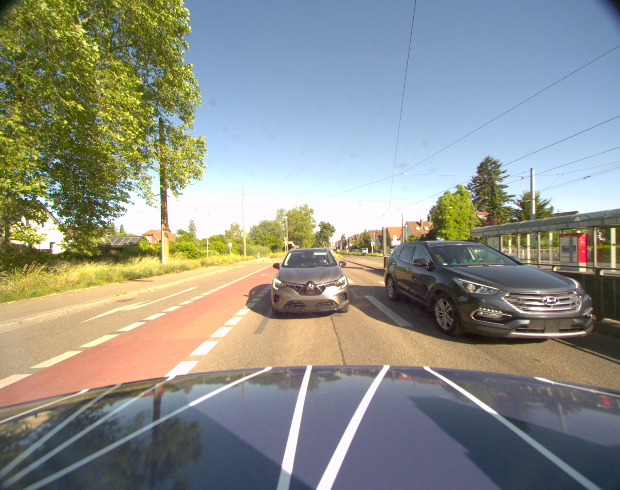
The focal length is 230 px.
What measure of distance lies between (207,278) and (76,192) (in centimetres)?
886

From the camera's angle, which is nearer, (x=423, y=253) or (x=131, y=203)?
(x=423, y=253)

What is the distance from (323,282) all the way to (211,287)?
7.73 meters

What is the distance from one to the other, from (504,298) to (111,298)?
11092 millimetres

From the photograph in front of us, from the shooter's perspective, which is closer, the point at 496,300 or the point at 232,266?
the point at 496,300

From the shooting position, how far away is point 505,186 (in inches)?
2547

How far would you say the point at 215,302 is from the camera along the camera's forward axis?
7498mm

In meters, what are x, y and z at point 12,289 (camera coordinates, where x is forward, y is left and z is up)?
(7.47, 9.80, -1.48)

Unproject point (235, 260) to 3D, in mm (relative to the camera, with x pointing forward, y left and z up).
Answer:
(27636, 9109, -1918)

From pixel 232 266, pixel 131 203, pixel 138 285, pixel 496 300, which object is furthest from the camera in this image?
pixel 232 266

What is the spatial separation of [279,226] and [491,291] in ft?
210

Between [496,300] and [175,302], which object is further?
[175,302]

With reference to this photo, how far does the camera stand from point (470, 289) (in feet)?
11.4

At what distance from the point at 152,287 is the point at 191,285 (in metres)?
1.67

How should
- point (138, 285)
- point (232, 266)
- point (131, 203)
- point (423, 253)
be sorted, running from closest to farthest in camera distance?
point (423, 253)
point (138, 285)
point (131, 203)
point (232, 266)

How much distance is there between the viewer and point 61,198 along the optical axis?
565 inches

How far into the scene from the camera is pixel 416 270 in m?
4.63

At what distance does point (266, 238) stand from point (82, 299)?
2127 inches

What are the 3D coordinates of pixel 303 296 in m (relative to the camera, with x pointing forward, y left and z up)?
(4.52, 0.13, -1.03)

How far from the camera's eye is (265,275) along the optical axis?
14.6 metres

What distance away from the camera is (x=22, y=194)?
7.00 m

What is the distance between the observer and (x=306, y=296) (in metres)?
4.55

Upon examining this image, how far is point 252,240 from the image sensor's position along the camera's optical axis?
200ft
